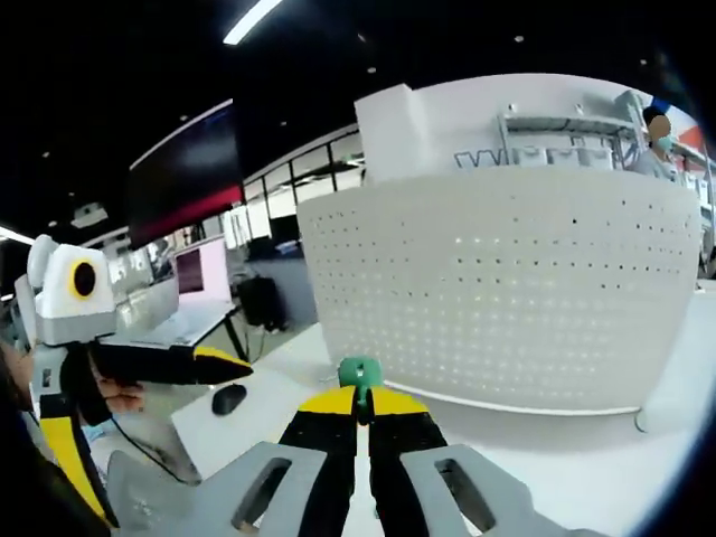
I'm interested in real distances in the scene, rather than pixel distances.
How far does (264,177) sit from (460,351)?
5767 mm

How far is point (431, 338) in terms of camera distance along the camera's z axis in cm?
35.2

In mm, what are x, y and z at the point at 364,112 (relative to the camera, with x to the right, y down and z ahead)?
(24, -2067, 2458)

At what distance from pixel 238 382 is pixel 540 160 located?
2314 mm

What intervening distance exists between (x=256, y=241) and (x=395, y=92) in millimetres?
2576

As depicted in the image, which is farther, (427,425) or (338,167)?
(338,167)

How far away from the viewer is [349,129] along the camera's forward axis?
3.335m

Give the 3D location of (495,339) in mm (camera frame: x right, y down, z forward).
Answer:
(188, 88, 290)

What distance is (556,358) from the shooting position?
23.6cm

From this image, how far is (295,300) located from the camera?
2579mm

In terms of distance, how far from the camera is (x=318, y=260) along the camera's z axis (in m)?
0.444

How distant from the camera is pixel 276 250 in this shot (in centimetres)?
287.1

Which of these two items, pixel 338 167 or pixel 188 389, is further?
pixel 338 167

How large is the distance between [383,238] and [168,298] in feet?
13.163

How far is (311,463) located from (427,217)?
297mm

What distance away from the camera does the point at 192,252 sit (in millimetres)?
726

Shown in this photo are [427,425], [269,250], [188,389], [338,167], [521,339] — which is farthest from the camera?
[338,167]

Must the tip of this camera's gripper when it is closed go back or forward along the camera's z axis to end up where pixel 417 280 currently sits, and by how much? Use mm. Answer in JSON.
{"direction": "forward", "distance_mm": 207}

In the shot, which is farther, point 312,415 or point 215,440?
point 215,440

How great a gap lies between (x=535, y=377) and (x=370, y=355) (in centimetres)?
30.4

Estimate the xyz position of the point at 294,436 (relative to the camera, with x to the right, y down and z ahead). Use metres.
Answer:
(-0.022, 0.051, 0.061)

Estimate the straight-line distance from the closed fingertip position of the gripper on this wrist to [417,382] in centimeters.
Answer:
31.6

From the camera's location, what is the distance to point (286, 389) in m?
0.465

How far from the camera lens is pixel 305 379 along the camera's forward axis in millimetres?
494

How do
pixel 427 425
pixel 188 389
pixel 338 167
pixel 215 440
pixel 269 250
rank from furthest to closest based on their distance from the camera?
pixel 338 167, pixel 269 250, pixel 188 389, pixel 215 440, pixel 427 425

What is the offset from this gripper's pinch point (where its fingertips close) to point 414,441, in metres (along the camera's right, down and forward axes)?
(0.005, -0.003, -0.067)

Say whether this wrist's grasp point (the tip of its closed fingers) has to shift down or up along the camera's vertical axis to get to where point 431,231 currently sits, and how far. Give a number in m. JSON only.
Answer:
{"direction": "up", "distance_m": 0.116}
